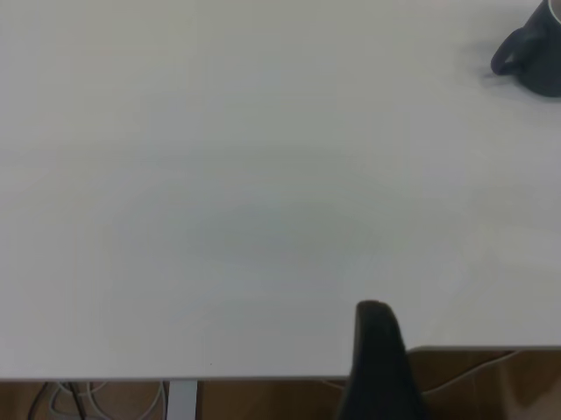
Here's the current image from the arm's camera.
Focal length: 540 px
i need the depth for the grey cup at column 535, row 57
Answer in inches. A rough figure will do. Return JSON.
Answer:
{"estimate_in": 22}
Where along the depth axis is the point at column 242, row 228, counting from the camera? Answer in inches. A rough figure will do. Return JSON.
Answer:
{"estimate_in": 20}
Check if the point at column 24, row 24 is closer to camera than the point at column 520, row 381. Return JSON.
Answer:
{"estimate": true}
